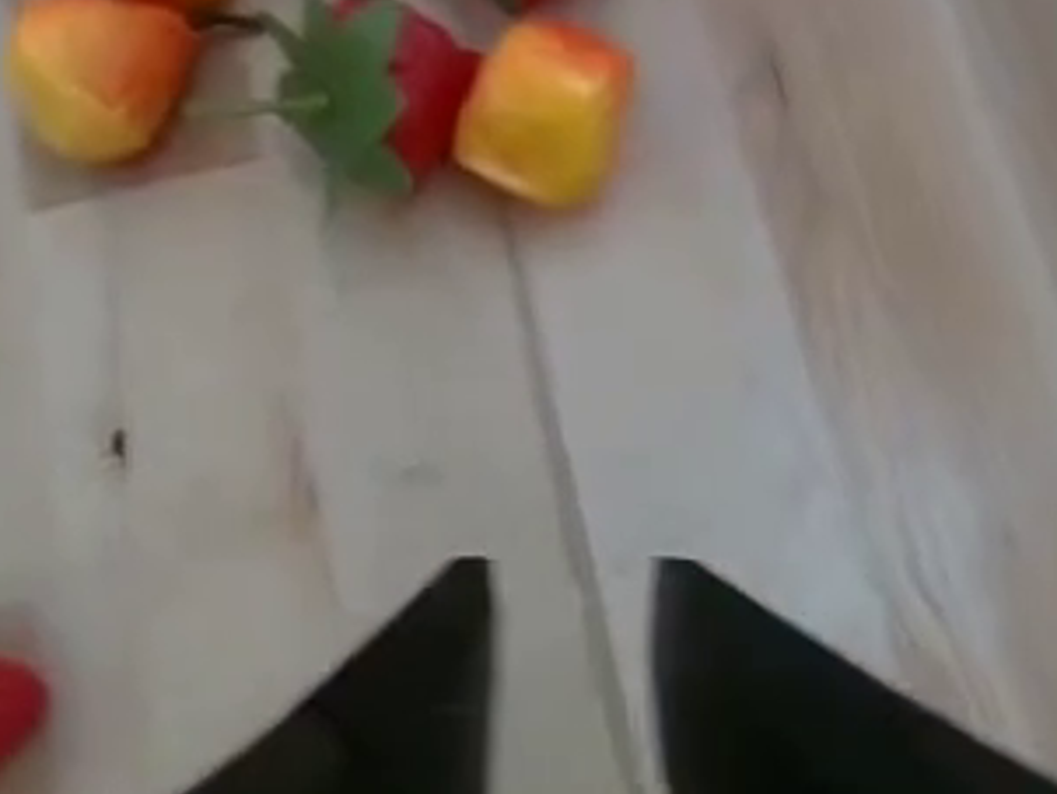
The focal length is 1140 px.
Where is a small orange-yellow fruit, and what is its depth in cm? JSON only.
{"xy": [103, 50], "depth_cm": 19.6}
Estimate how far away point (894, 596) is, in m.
0.183
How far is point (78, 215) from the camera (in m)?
0.216
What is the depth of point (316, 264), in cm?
20.8
